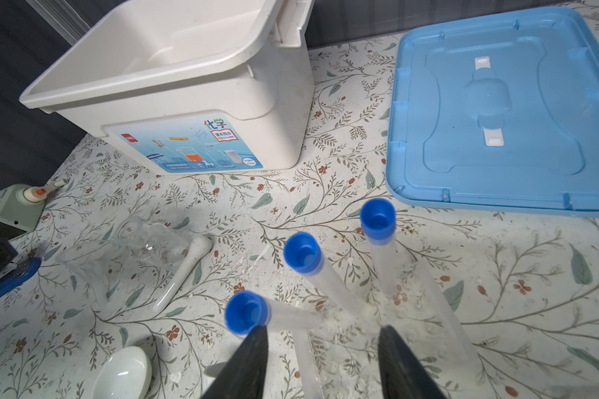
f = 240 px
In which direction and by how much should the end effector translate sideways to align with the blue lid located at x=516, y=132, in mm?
Right 234 mm
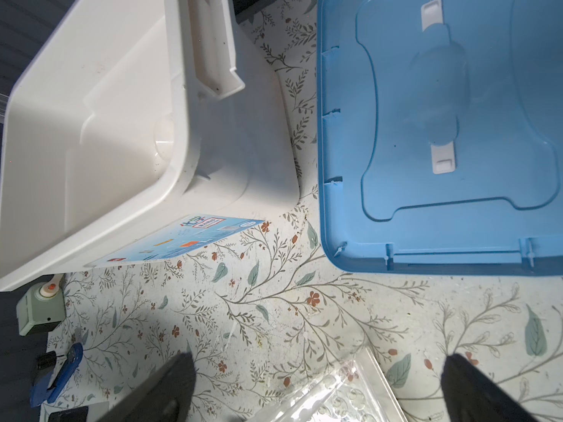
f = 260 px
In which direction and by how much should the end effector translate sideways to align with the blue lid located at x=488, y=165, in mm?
Right 147 mm
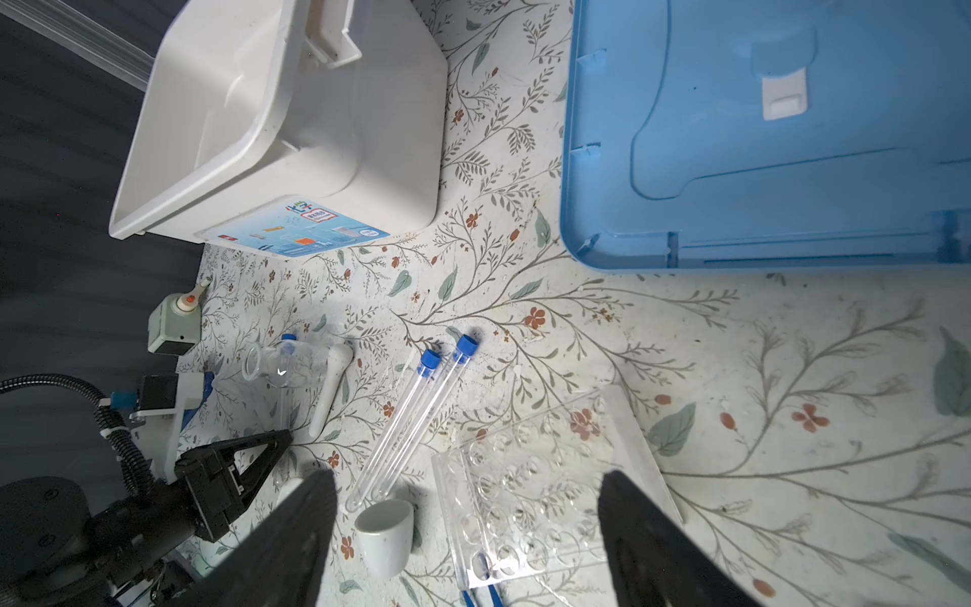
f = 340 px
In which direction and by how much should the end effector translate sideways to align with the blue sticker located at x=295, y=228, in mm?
Left 163 mm
